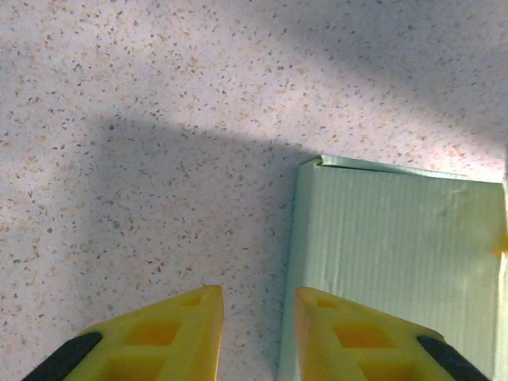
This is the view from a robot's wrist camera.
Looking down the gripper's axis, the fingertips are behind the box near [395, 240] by 0.072 metres.
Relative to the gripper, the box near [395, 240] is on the right.
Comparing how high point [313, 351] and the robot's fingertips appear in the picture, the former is lower.
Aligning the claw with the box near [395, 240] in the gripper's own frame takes 0.075 metres to the right and 0.029 metres down.
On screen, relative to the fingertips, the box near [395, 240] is higher.
